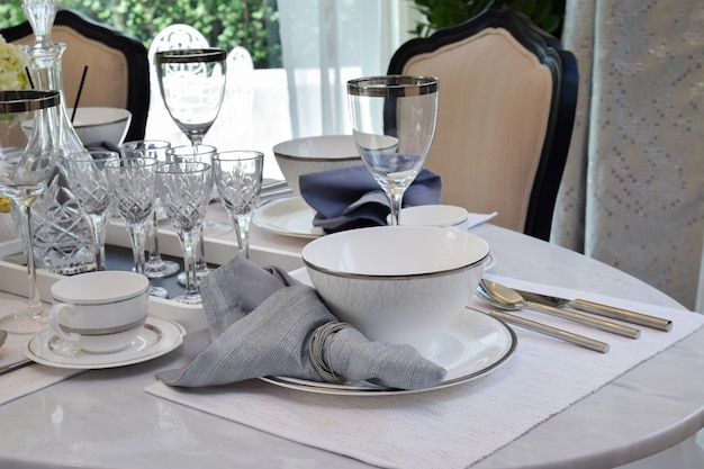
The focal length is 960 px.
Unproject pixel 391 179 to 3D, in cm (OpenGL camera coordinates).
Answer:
(4, 6, -98)

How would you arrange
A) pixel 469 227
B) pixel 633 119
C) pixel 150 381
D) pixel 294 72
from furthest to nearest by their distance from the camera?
pixel 294 72 > pixel 633 119 > pixel 469 227 > pixel 150 381

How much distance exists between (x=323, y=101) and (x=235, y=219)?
7.36 feet

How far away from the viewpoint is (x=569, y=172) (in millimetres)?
2453

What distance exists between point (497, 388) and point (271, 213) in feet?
2.05

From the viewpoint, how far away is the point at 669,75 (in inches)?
87.7

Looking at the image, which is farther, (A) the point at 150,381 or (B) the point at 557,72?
(B) the point at 557,72

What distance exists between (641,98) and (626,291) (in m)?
1.38

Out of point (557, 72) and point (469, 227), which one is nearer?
point (469, 227)

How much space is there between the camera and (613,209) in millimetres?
2359

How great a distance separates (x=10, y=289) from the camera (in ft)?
3.69

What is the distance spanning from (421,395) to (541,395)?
0.10m

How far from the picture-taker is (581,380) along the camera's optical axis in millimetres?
786

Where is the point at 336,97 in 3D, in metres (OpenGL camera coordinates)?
(-0.05, 0.47, -3.25)

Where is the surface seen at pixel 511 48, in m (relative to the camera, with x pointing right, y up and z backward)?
(0.29, 0.33, -1.72)

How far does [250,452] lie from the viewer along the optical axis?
0.70m

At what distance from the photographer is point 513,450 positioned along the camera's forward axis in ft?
2.22

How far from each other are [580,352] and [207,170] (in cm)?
42

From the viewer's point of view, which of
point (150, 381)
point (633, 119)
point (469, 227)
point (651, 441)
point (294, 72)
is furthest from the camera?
point (294, 72)

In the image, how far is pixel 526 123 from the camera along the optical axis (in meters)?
1.65

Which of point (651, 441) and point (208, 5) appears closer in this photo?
point (651, 441)

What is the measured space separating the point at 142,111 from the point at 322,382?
5.00 feet

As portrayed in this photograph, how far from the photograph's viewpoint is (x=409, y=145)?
95 centimetres
